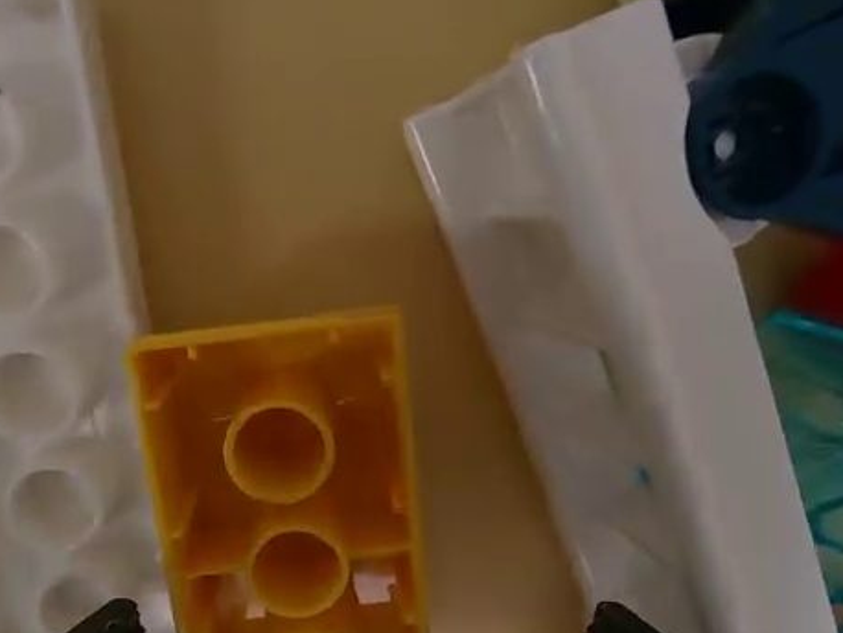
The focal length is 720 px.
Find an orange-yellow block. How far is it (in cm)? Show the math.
Location: (277, 422)
Endpoints: (166, 569), (420, 537)
Span in the image = sqrt((420 - 166)**2 + (569 - 537)**2) = 256 px
True span ~ 3.2 cm
Depth = focal length * true span / span in the image = 720 * 3.2 / 256 = 9.0 cm
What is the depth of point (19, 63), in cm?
8.5
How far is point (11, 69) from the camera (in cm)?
8.5
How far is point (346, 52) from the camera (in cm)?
9.6
